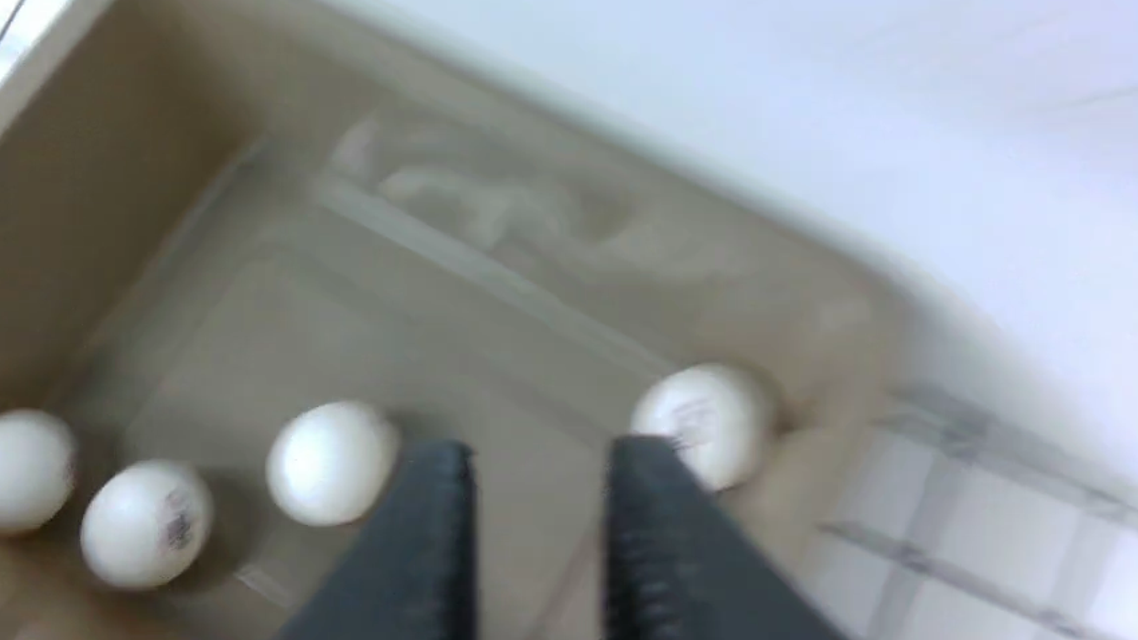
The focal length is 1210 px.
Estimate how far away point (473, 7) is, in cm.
36.5
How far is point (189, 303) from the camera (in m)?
0.496
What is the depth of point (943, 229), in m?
0.331
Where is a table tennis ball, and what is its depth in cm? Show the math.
Position in the image: (14, 478)
Edge pixels: (13, 411), (13, 533)
Size in the image = 533 - 411 = 122 px
Physical size: about 4.2 cm
Depth = focal length * physical size / size in the image = 1210 * 4.2 / 122 = 41.7 cm
